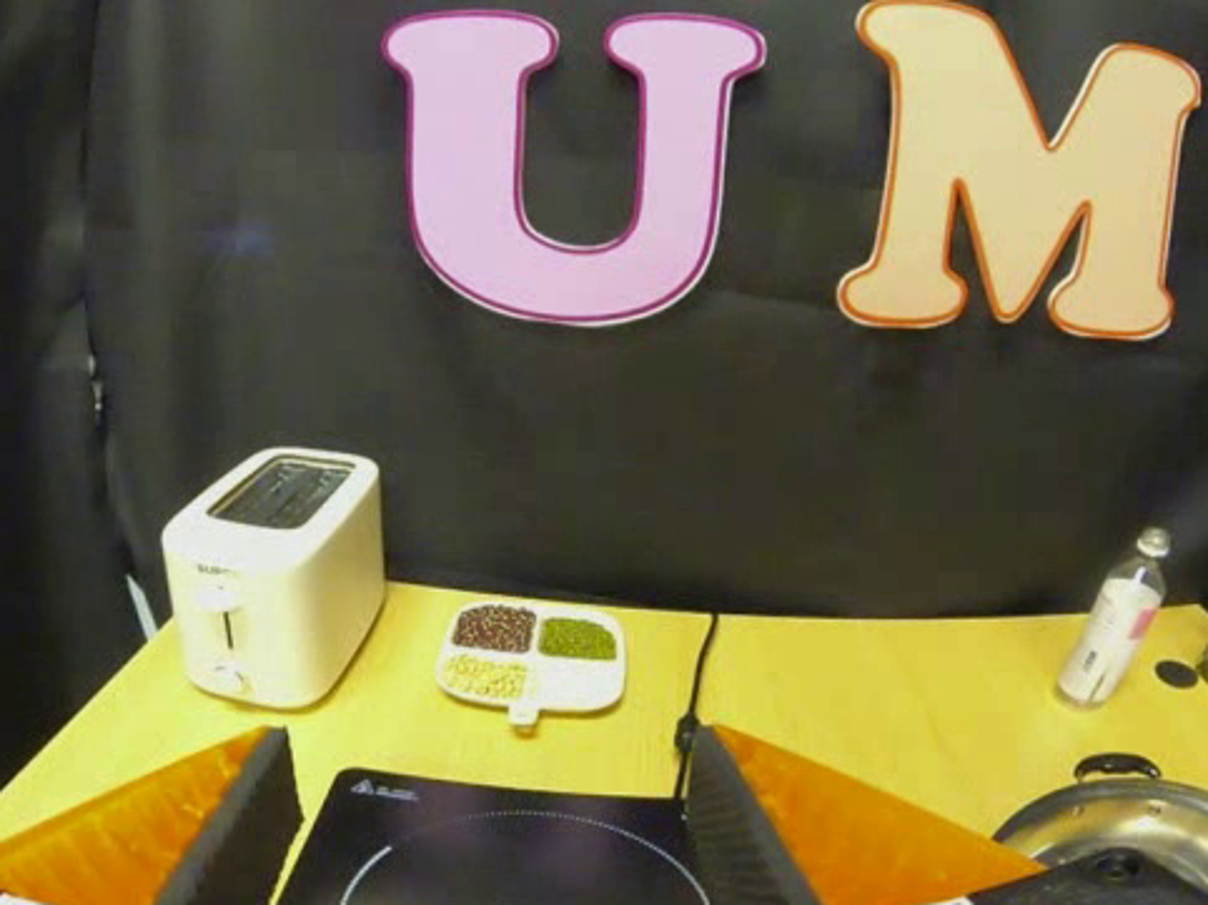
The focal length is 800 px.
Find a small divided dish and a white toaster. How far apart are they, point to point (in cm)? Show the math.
Small divided dish: at (535, 655), depth: about 64.8 cm
White toaster: at (279, 537), depth: about 55.1 cm
Difference in the image plane: about 23.3 cm
Depth difference = 64.8 - 55.1 = 9.7 cm
Straight-line distance = sqrt(difference in the image plane^2 + depth difference^2) = sqrt(23.3^2 + 9.7^2) = 25.2 cm
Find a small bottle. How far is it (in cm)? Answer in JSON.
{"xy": [1126, 605], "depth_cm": 49.2}
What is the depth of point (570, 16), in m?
0.59
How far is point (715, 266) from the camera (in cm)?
62.7
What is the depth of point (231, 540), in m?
0.54
